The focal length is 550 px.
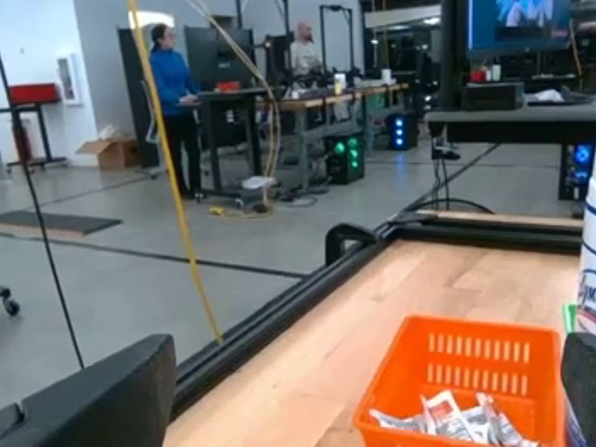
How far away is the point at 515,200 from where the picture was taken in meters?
3.05

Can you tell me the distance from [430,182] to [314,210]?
3.154ft

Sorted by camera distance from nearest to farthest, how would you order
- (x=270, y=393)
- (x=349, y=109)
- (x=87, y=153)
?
(x=270, y=393) < (x=349, y=109) < (x=87, y=153)

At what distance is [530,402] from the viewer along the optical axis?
1.241ft

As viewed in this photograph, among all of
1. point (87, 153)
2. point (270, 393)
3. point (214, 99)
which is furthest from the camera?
point (87, 153)

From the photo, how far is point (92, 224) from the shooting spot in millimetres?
3517

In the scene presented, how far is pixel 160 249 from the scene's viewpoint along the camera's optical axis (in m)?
2.90

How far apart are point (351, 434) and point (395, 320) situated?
0.18 meters

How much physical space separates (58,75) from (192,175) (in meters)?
1.99

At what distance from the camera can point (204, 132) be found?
4127 mm

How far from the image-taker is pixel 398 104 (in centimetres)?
486.2

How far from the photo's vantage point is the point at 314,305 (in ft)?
1.93

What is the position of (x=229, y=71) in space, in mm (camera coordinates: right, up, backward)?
(-490, 1089, -4045)

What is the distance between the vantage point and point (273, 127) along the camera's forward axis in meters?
3.85

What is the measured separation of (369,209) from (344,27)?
2.40 m

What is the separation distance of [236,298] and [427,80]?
128.36 inches

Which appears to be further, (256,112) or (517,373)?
(256,112)

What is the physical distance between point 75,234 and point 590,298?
11.313 ft

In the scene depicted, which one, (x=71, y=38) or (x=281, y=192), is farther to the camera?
(x=71, y=38)

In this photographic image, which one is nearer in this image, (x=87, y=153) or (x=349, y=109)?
(x=349, y=109)

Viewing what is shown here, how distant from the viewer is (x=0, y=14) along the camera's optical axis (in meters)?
5.19

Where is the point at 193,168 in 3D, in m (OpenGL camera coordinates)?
(-0.757, 0.398, -4.075)

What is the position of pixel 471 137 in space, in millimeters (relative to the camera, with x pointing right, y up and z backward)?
(303, 148, -955)
